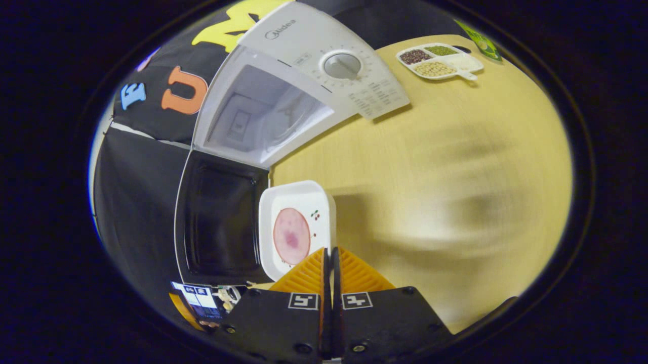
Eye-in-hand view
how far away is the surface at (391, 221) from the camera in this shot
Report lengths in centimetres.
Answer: 20.3
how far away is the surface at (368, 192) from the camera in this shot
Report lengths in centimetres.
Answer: 23.5
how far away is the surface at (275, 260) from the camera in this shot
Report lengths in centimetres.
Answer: 21.2
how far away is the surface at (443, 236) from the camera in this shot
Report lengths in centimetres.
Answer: 15.0
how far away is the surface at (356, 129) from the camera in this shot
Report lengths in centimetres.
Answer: 27.2
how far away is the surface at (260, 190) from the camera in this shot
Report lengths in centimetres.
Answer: 42.0
